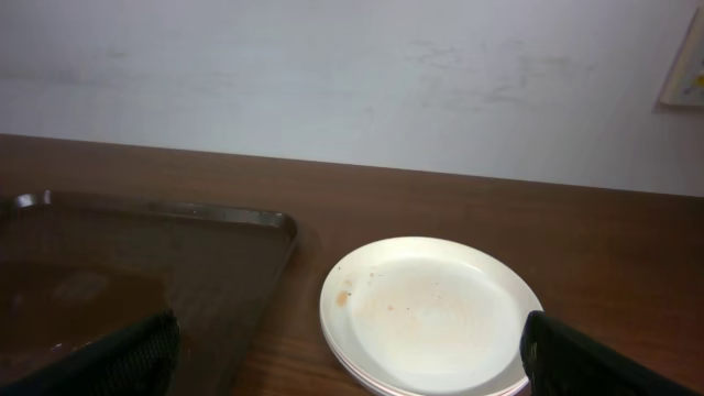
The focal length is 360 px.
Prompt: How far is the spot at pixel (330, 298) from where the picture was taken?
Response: The depth is 32.3cm.

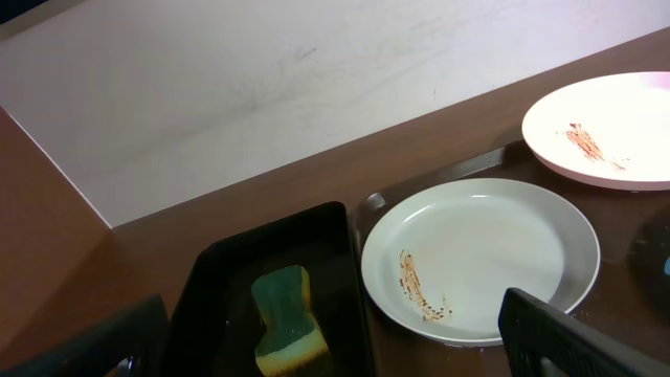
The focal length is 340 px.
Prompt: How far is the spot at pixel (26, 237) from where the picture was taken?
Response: The depth is 55.7cm.

